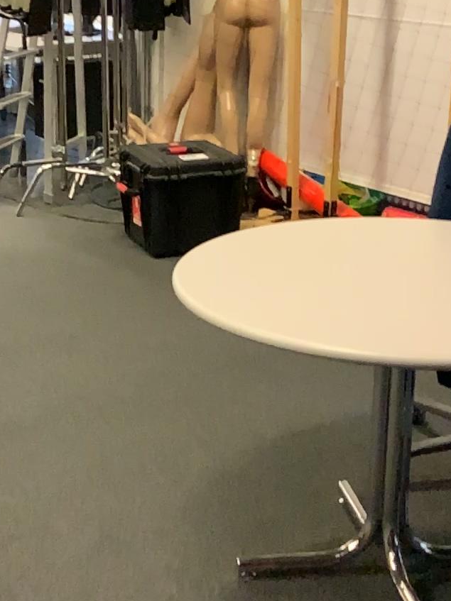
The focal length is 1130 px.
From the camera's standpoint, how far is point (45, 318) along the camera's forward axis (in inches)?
165

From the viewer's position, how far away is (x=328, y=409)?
3.57 metres

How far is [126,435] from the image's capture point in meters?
3.34

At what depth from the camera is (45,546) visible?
2.75 m

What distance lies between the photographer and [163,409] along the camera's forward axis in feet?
11.5

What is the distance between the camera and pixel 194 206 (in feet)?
16.0

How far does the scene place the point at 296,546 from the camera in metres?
2.83

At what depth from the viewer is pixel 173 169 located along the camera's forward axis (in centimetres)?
489

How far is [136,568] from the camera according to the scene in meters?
2.68

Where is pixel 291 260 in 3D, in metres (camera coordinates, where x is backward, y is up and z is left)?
(-2.53, 0.09, -0.14)
